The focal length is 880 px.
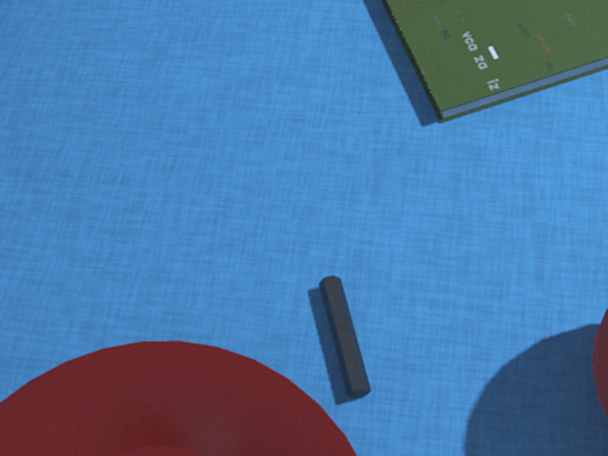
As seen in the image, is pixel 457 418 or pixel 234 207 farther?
pixel 234 207

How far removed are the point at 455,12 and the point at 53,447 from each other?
25.7 cm

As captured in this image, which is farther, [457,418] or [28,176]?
[28,176]

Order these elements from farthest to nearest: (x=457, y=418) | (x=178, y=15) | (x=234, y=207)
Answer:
1. (x=178, y=15)
2. (x=234, y=207)
3. (x=457, y=418)

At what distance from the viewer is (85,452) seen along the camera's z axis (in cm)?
33.3

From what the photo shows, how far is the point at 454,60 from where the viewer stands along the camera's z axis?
0.396 metres

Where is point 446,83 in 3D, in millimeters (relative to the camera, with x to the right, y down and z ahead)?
(63, -64, 391)

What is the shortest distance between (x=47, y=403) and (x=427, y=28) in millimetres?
232

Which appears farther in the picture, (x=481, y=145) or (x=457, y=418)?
(x=481, y=145)

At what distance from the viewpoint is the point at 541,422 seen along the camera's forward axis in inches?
12.83

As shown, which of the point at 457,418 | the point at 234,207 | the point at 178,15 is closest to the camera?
the point at 457,418

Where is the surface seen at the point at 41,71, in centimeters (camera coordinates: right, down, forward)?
(-12.9, -7.6, 43.3)

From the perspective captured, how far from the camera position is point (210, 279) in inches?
14.51

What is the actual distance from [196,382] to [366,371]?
0.065 meters

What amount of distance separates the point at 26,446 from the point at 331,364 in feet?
0.391

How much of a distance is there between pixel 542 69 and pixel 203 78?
156mm

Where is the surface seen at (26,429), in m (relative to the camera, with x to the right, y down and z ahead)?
(-0.105, 0.076, 0.333)

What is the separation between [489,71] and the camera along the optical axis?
0.391 metres

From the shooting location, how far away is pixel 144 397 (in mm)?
336

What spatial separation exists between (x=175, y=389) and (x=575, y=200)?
18.0 cm

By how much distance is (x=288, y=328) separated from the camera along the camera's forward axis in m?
0.354

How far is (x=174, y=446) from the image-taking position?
0.332 meters

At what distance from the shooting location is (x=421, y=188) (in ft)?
1.240
